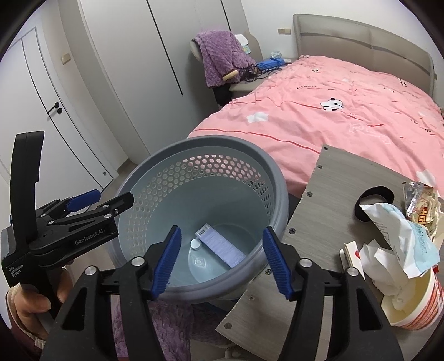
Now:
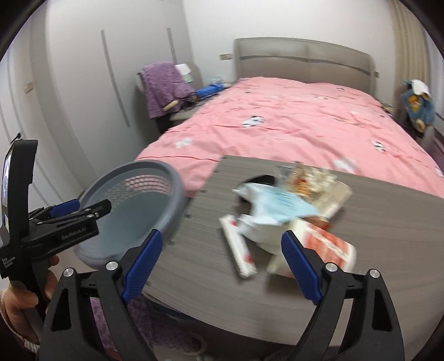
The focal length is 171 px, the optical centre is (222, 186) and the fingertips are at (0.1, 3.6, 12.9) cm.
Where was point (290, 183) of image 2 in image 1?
[417, 210]
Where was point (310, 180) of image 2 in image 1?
[429, 209]
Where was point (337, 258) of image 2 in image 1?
out of view
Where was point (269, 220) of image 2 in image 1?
[415, 270]
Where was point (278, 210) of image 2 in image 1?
[420, 255]
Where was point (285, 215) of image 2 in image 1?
[424, 261]
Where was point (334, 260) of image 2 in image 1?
out of view
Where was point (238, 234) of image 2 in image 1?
[362, 271]
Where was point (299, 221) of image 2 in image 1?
[431, 271]
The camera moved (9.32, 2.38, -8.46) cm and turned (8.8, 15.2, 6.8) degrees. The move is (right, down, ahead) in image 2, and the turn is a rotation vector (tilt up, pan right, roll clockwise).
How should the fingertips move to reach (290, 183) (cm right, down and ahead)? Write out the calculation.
Same point in image 1: (417, 210)
Lens distortion: too large to triangulate
Estimated depth ≈ 22.0 cm
Right of the camera ≈ 9.3 cm
Down from the camera ≈ -0.4 cm
Offset = (right, down, depth) − fingertips = (9.3, -0.4, 22.0) − (0.1, 3.6, 12.9) = (9.2, -4.0, 9.1) cm
If I closed now, would that point be between the fingertips? no
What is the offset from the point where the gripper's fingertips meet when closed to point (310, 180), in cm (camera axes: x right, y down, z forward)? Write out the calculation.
Same point in image 1: (429, 209)
Lens distortion: too large to triangulate
Estimated depth ≈ 23.7 cm
Right of the camera ≈ 13.5 cm
Down from the camera ≈ -0.8 cm
Offset = (right, down, depth) − fingertips = (13.5, -0.8, 23.7) − (0.1, 3.6, 12.9) = (13.4, -4.4, 10.8) cm
If I closed now, would that point be between the fingertips? no
